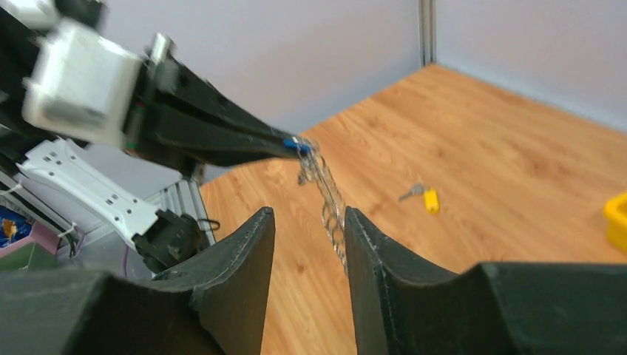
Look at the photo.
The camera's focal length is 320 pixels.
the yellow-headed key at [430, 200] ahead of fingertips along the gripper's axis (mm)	233
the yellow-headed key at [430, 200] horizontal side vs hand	right
